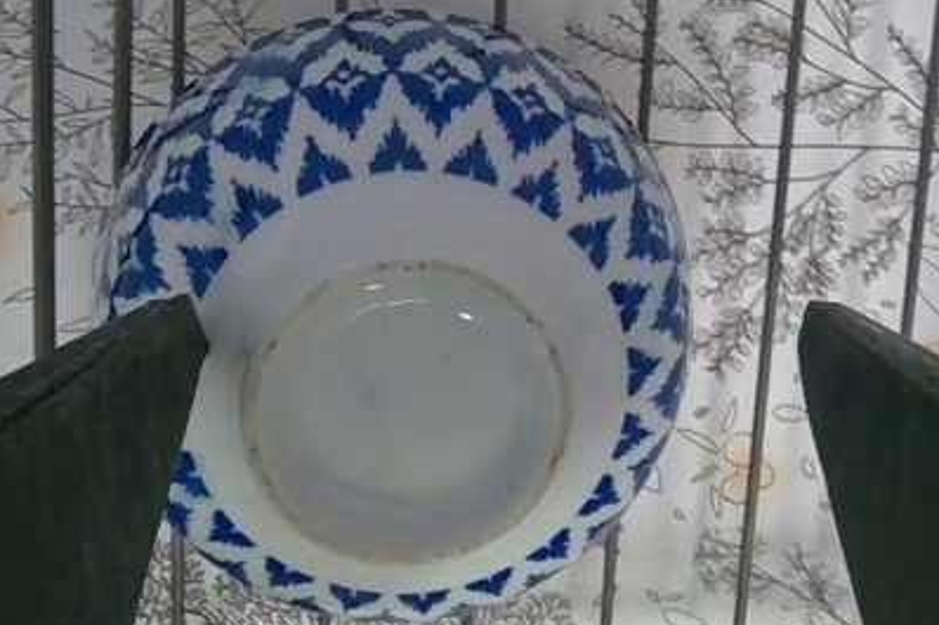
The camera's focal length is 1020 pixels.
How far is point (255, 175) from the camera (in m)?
0.15
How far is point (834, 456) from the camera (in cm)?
13.4
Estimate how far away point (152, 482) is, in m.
0.13
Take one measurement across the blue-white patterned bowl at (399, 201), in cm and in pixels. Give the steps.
Actual size ~ 9.9 cm
Edge pixels: (319, 20), (495, 603)
Apparent size = sqrt((495 - 319)**2 + (603 - 20)**2) = 609 px
